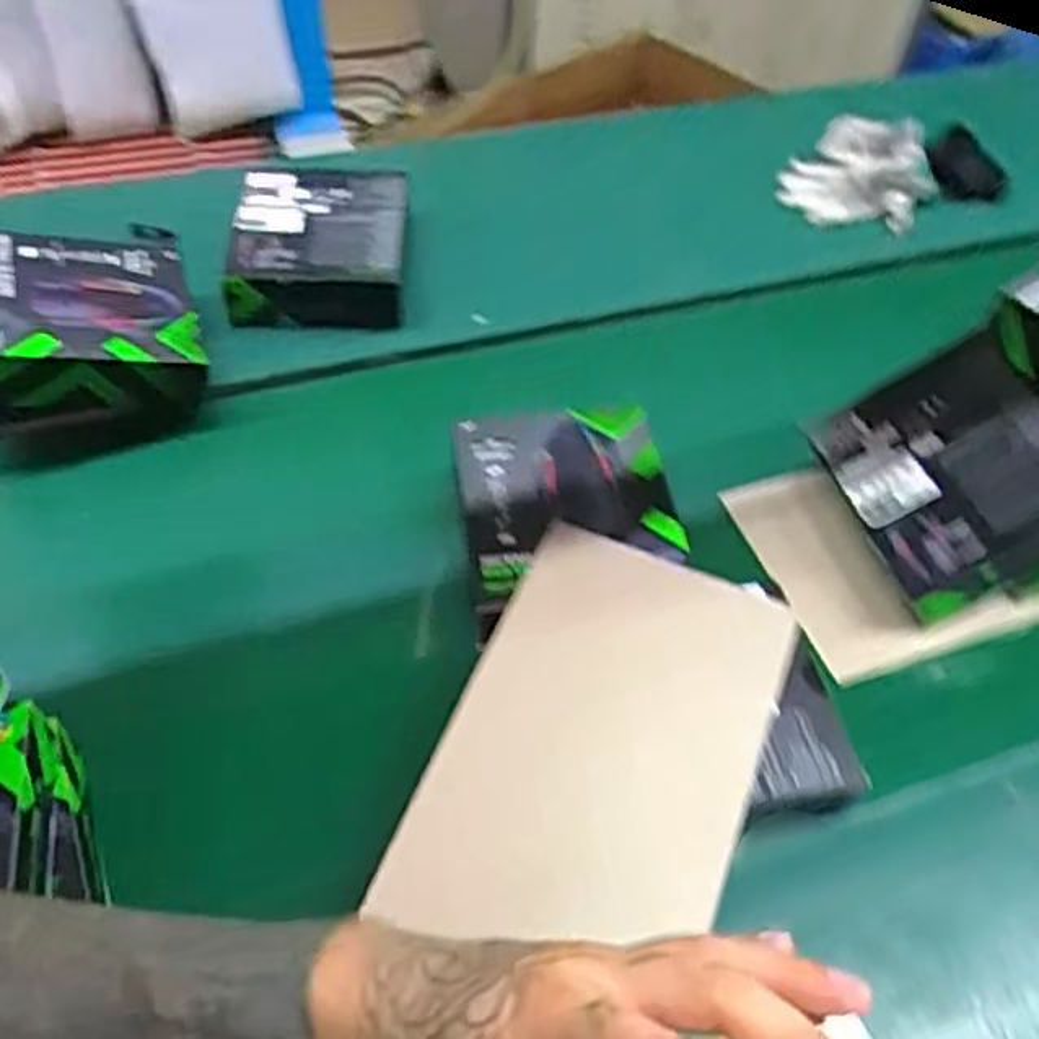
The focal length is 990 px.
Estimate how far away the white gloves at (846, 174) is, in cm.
119.2
